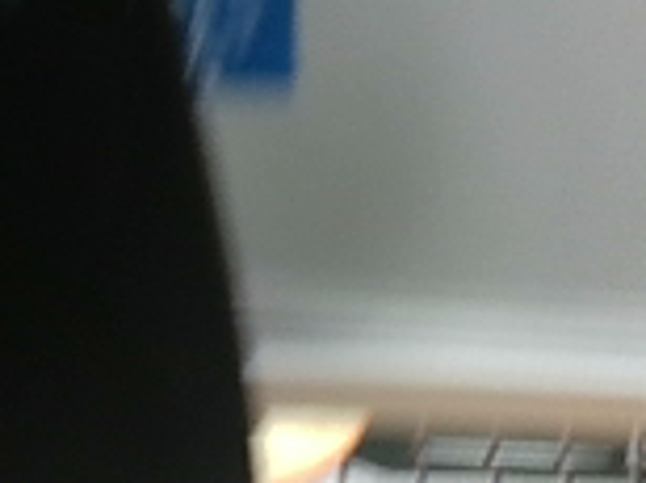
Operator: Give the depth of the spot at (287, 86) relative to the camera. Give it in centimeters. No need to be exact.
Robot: 13 centimeters.
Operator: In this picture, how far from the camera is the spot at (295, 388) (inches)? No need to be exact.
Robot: 6 inches.
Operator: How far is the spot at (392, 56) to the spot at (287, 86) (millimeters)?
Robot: 51 millimeters.
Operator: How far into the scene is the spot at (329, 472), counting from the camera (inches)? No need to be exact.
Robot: 12 inches.
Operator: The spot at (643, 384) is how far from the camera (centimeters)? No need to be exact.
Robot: 18 centimeters.
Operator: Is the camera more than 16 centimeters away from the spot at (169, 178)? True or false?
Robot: False.
